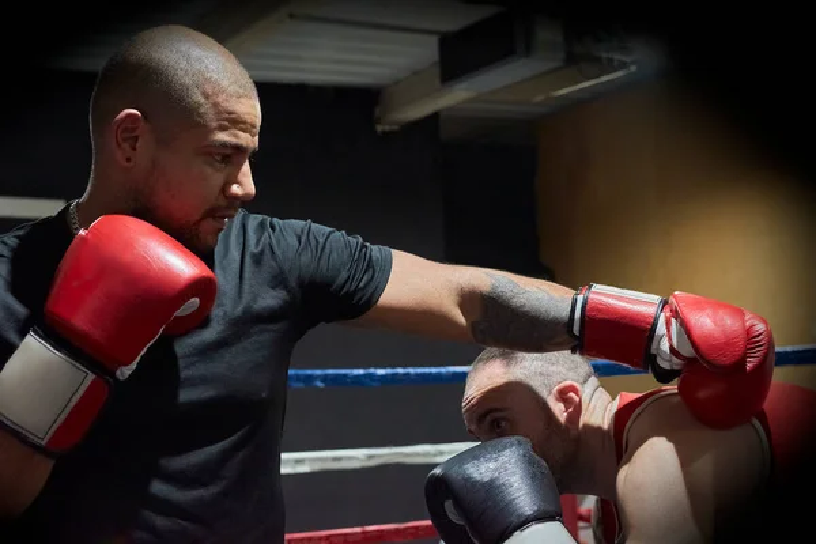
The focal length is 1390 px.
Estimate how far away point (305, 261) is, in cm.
196.5
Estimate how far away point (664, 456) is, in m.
1.913
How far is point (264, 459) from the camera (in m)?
1.922
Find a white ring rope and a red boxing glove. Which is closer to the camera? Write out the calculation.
White ring rope: pixel (369, 457), depth ≈ 286.0 cm
Red boxing glove: pixel (682, 347), depth ≈ 193.2 cm
Depths: 193.2 < 286.0
Closer: red boxing glove
